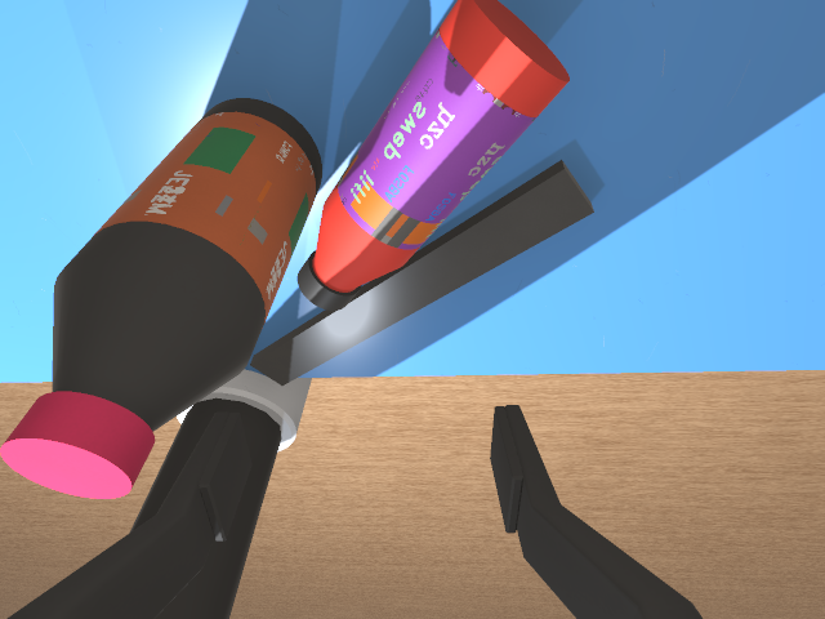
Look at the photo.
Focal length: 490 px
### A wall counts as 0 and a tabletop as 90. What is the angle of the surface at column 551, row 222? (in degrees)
90 degrees

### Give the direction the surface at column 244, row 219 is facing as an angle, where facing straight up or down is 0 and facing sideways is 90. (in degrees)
90 degrees

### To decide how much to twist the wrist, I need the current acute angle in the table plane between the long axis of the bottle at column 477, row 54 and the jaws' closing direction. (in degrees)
55 degrees

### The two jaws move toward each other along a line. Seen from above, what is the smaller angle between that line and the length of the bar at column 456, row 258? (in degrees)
40 degrees

